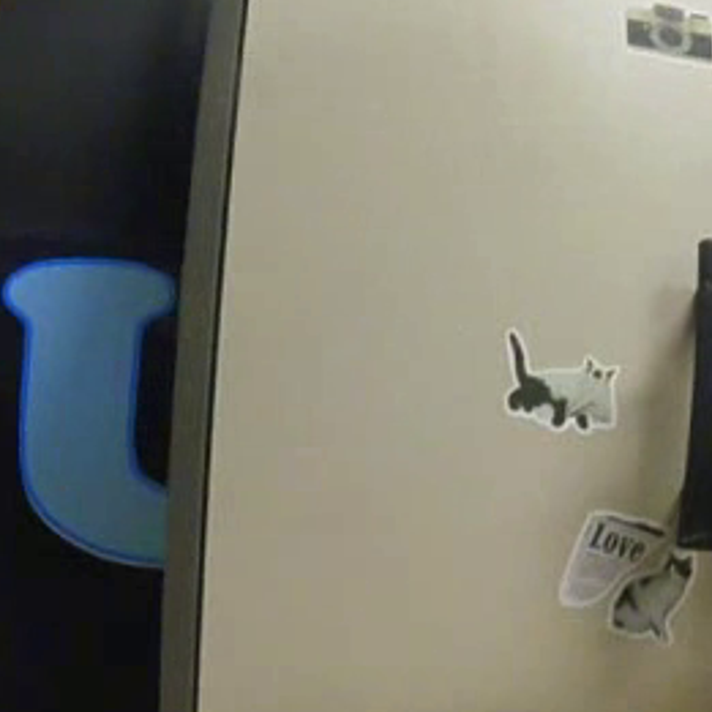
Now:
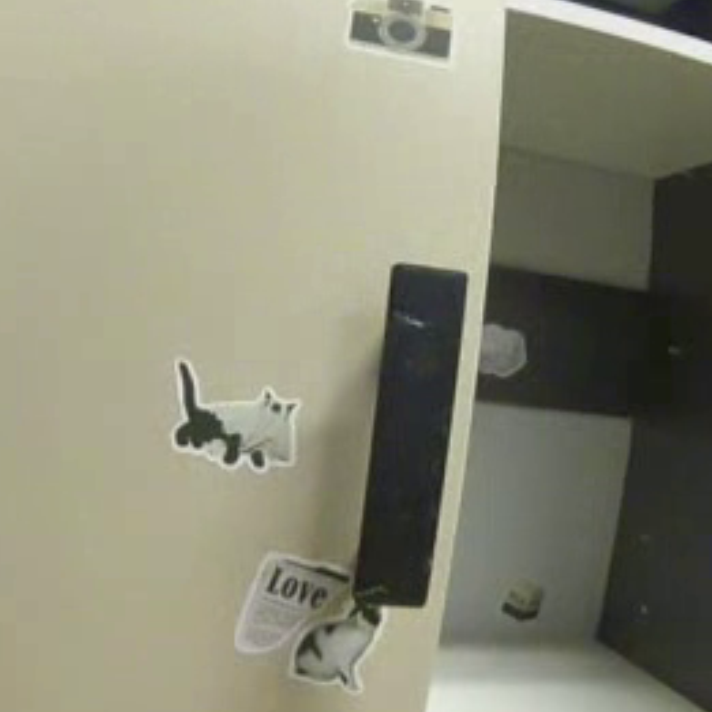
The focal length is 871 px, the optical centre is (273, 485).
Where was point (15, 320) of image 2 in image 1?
[355, 296]
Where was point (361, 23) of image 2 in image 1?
[634, 29]
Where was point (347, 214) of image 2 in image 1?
[645, 198]
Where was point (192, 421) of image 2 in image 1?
[522, 386]
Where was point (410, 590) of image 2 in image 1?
out of view
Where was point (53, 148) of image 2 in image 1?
[376, 140]
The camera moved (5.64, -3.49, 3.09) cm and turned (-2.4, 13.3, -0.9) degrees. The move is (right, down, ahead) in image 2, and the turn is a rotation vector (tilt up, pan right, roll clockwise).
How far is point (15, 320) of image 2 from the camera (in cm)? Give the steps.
In image 1: (355, 296)
Lens distortion: too large to triangulate
Depth by eye: about 34.2 cm
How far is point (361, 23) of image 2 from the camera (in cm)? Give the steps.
In image 1: (634, 29)
Lens distortion: too large to triangulate
Depth by eye: about 33.6 cm
